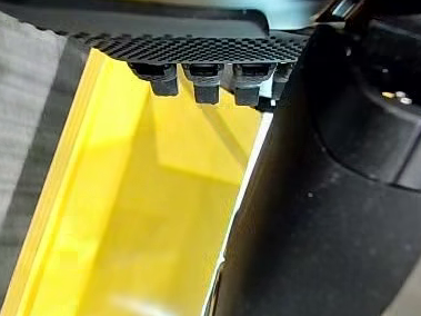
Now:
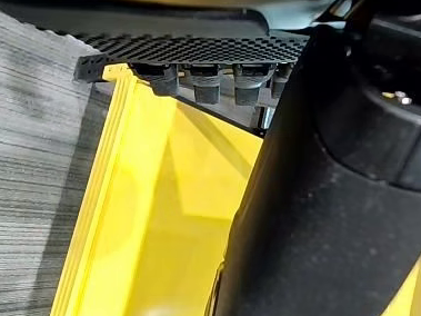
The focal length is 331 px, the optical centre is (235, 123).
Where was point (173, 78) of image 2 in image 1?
on the gripper
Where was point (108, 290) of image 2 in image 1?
[82, 224]
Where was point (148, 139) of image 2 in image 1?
[130, 83]
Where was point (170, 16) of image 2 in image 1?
on the gripper
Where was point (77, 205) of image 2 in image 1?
[50, 146]
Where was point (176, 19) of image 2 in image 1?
on the gripper
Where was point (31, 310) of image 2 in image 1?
out of view
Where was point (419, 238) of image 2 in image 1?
on the gripper
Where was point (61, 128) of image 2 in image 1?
[38, 67]
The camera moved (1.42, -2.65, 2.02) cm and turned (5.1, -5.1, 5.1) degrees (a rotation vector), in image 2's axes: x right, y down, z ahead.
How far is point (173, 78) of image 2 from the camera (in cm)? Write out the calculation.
Same point in image 1: it moves with the camera, so can't triangulate
Depth ≈ 18.0 cm
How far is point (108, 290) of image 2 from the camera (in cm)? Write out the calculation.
Same point in image 1: (82, 224)
Lens distortion: small
With the camera's turn undone = (82, 224) rotated by (-5.1, 5.1, -5.1) degrees = (123, 265)
Parallax in y = 265 − 290 = -25 px
Pixels from centre = 265 − 123 = 142 px
Depth = (focal length × move down − pixels from centre × move ahead) ÷ parallax = (331 × (-2.65) − 142 × 2.02) ÷ (-25) = (-877.15 − 286.84) ÷ (-25) = -1163.99 ÷ (-25) = 46.6 cm
